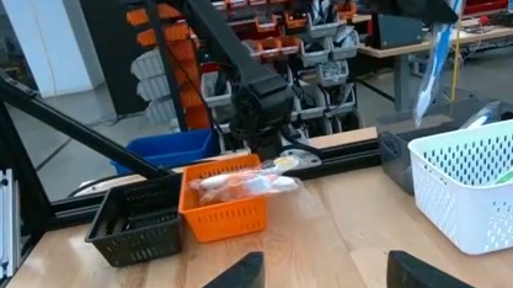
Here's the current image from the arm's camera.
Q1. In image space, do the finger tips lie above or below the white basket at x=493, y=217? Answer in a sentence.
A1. In the 2D image, the finger tips are below the white basket at x=493, y=217.

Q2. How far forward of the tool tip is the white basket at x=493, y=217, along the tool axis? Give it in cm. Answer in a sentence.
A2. Moving straight along its axis, the tool tip reaches the level of the white basket at x=493, y=217 after 25.7 centimetres.

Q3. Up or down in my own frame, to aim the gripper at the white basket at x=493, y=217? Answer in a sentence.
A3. In the gripper's own frame, pointing straight at the white basket at x=493, y=217 requires the gripper to move down.

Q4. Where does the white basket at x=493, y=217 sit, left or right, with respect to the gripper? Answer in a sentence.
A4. With the gripper as reference, the white basket at x=493, y=217 sits to the right.

